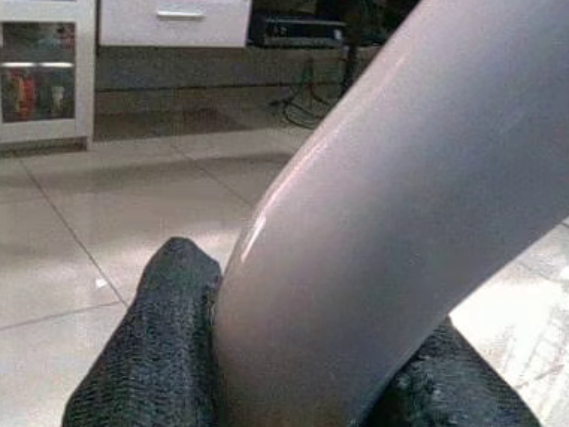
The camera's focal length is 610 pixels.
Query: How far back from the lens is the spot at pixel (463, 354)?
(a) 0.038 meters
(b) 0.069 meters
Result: (b)
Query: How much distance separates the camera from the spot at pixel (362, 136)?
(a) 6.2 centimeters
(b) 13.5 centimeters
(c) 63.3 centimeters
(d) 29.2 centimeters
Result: (a)
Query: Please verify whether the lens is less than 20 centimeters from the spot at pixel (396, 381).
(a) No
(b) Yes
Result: (b)
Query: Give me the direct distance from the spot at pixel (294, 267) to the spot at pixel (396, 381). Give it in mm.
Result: 17 millimeters
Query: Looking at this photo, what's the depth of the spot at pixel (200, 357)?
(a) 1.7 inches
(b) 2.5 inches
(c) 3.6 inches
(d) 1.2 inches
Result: (b)
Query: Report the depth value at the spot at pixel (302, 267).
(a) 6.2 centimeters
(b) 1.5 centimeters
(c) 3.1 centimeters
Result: (a)
